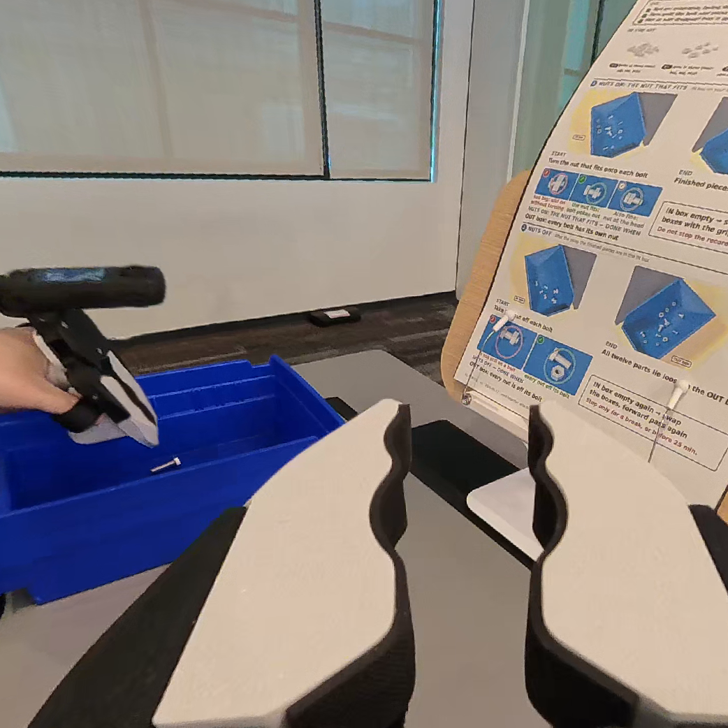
the surface at 84,281 to the bin at 96,528 straight line: 20 cm
the surface at 717,620 to the surface at 100,237 straight line: 310 cm
the surface at 717,680 to the surface at 133,450 straight line: 70 cm
the surface at 418,65 to the surface at 244,355 straight line: 192 cm
the bin at 96,528 distance from viewpoint: 49 cm
nearest pick (the surface at 418,65, the surface at 84,281): the surface at 84,281
the surface at 133,450 observed depth: 69 cm
